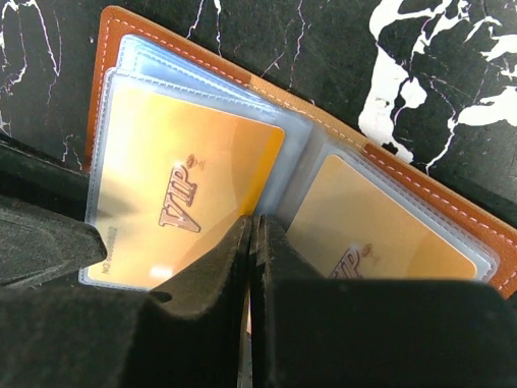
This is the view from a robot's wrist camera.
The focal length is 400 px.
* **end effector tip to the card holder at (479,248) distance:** 0.08 meters.
